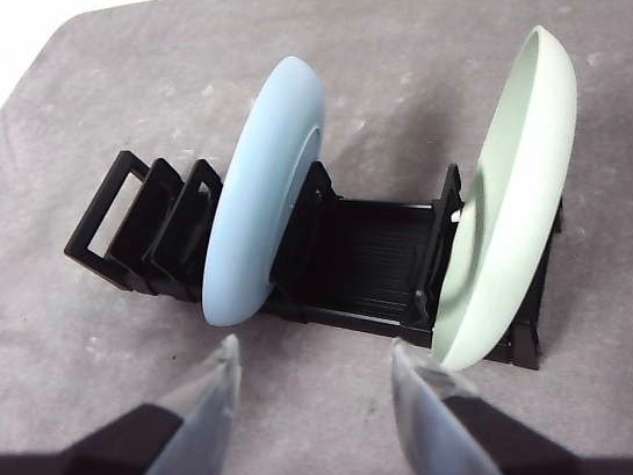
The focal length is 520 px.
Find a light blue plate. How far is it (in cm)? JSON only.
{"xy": [279, 142], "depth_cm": 29.9}
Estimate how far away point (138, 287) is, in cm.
52.0
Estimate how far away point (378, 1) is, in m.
0.61
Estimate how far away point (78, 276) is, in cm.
57.9
